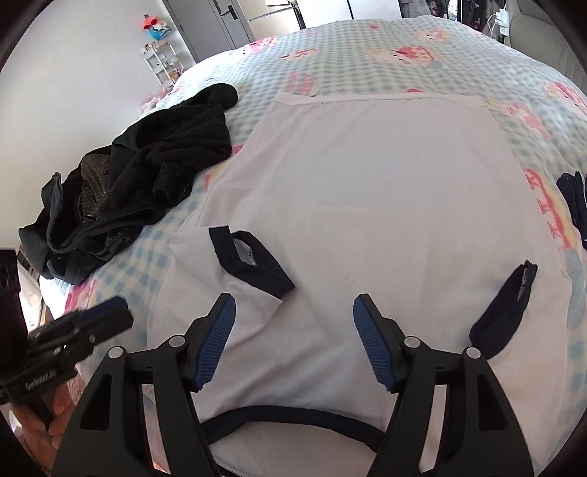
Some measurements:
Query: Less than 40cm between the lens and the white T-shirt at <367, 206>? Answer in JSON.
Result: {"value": true}
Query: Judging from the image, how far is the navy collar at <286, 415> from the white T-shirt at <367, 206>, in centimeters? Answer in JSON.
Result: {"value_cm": 17.2}
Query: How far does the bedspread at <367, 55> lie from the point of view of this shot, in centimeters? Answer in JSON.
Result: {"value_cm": 43.2}
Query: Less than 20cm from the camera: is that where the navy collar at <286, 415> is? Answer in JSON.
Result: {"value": true}
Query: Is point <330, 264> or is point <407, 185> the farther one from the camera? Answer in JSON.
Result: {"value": "point <407, 185>"}
